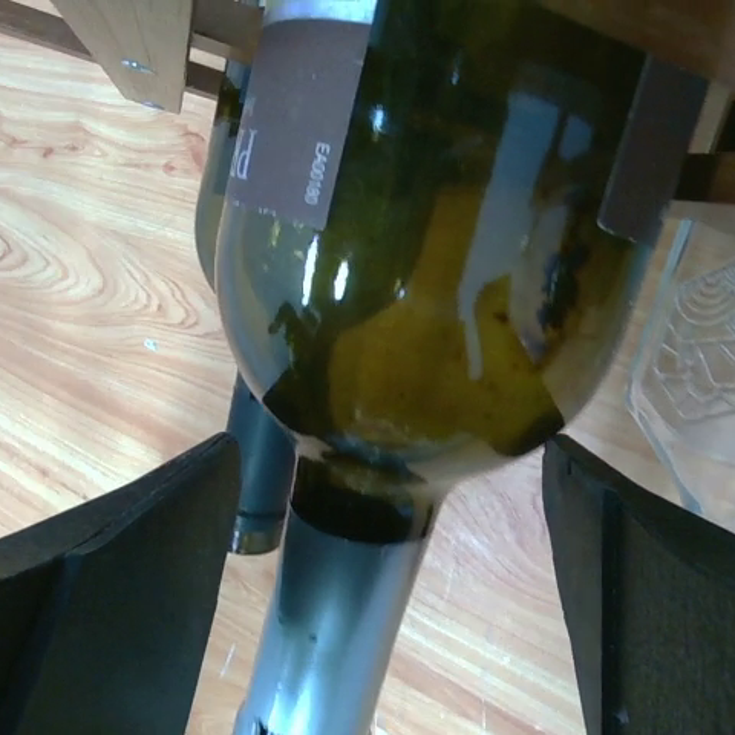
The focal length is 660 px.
The gripper tips — how far from the bottle located at <429, 282>? Give it in centimeters. Round it. Number only.
7

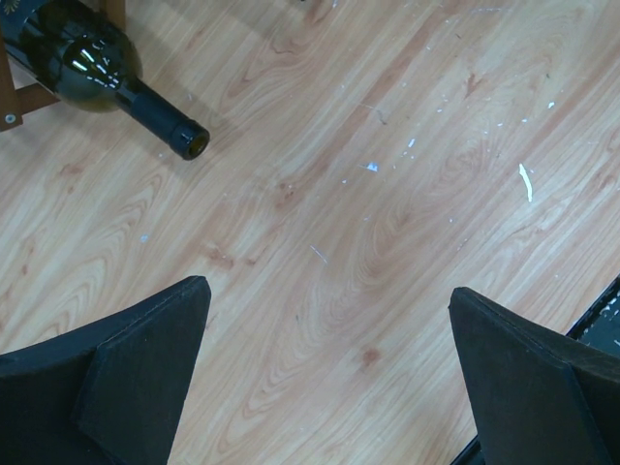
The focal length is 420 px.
The gripper tips — how far from the bottle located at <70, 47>? Give it in centimeters. Round it. Number only.
30

